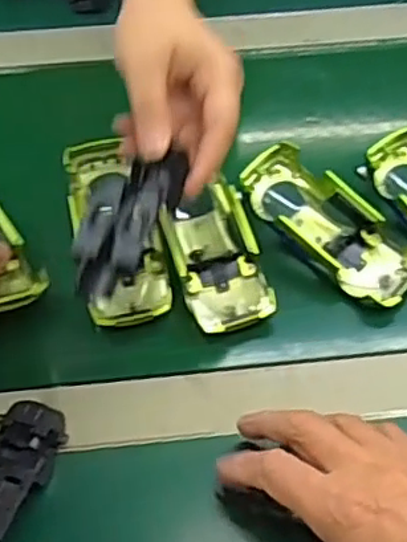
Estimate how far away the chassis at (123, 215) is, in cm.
41.1
